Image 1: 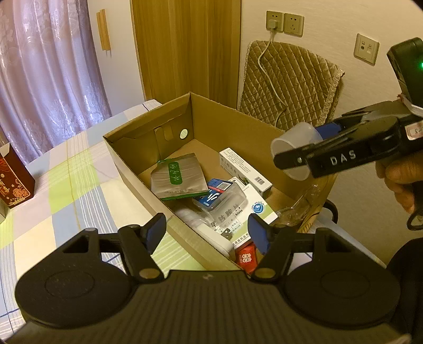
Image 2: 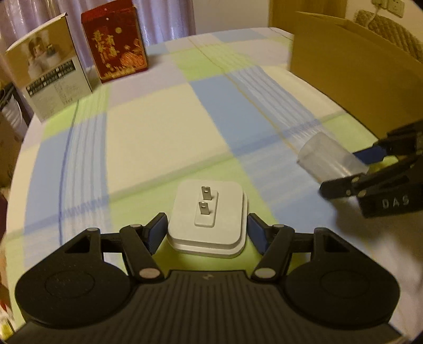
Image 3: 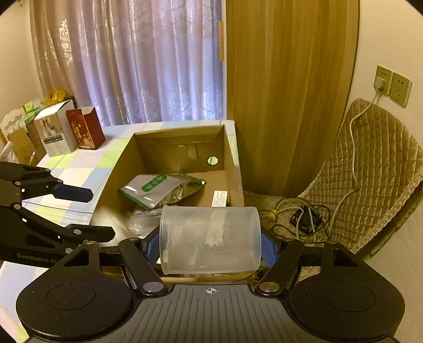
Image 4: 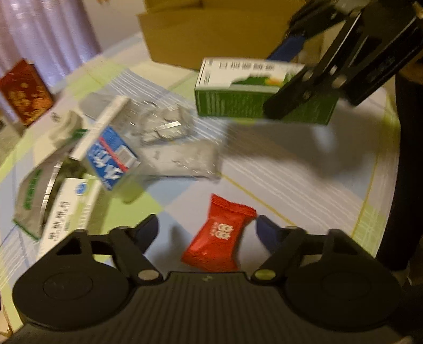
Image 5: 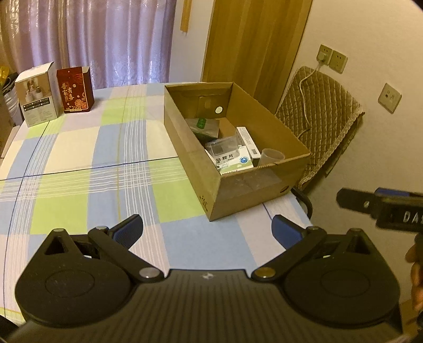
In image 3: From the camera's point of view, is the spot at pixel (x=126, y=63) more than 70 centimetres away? Yes
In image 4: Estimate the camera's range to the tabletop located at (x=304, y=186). The tabletop located at (x=304, y=186) has a depth from the camera of 19.5 centimetres.
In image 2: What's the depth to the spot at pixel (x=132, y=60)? The spot at pixel (x=132, y=60) is at a depth of 32.9 centimetres.
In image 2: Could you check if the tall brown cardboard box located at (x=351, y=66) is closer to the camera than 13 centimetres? No
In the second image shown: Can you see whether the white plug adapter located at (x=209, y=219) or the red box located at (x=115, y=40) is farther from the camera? As for the white plug adapter located at (x=209, y=219) and the red box located at (x=115, y=40), the farther away is the red box.
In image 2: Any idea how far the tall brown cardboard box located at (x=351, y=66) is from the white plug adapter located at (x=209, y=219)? Between the tall brown cardboard box located at (x=351, y=66) and the white plug adapter located at (x=209, y=219), the distance is 29.1 centimetres.
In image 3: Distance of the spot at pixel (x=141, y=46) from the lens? The spot at pixel (x=141, y=46) is at a depth of 117.4 centimetres.
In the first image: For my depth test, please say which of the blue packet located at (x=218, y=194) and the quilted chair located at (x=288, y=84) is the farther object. Of the two, the blue packet located at (x=218, y=194) and the quilted chair located at (x=288, y=84), the farther is the quilted chair.
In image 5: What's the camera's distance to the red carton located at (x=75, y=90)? The distance between the lens and the red carton located at (x=75, y=90) is 49.6 centimetres.
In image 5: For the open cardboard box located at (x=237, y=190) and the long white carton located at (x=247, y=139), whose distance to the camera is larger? As for the open cardboard box located at (x=237, y=190) and the long white carton located at (x=247, y=139), the farther away is the long white carton.
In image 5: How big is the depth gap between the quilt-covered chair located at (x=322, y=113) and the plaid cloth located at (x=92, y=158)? Measured from the camera, the quilt-covered chair located at (x=322, y=113) sits behind the plaid cloth located at (x=92, y=158) by 29.2 centimetres.
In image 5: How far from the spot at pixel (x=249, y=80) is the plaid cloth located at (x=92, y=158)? Taking depth into account, the plaid cloth located at (x=92, y=158) and the spot at pixel (x=249, y=80) are 79.8 centimetres apart.
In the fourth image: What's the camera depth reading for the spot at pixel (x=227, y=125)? The photo places the spot at pixel (x=227, y=125) at a depth of 25.6 centimetres.
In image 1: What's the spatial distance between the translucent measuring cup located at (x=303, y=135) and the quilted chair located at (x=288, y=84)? The straight-line distance between the translucent measuring cup located at (x=303, y=135) and the quilted chair located at (x=288, y=84) is 57.4 centimetres.
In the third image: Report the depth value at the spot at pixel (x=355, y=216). From where the picture was taken, the spot at pixel (x=355, y=216) is about 49.2 centimetres away.
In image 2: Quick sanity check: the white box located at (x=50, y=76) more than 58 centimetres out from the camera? No
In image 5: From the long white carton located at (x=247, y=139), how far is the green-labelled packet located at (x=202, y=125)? Measured in 3D, the distance from the long white carton located at (x=247, y=139) to the green-labelled packet located at (x=202, y=125) is 12.7 centimetres.
